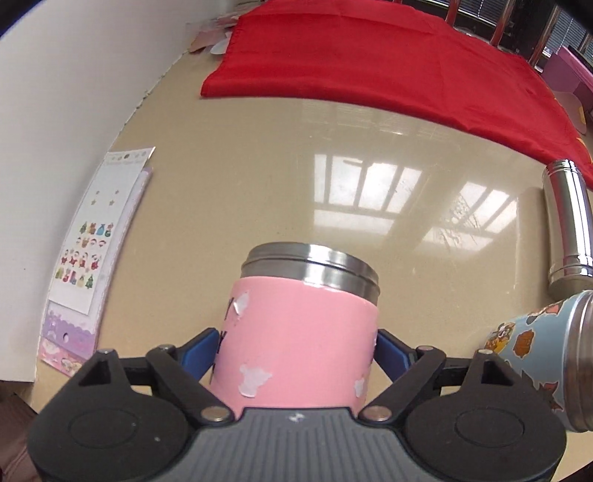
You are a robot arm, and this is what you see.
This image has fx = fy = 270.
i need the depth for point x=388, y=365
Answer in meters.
0.109 m.
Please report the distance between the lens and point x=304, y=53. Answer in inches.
11.5 in.
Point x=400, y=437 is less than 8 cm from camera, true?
Yes.
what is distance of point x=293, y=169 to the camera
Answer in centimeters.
24.2 cm.
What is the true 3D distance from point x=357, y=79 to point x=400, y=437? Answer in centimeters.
35.4 cm.
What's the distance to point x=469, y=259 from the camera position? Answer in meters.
0.205 m.
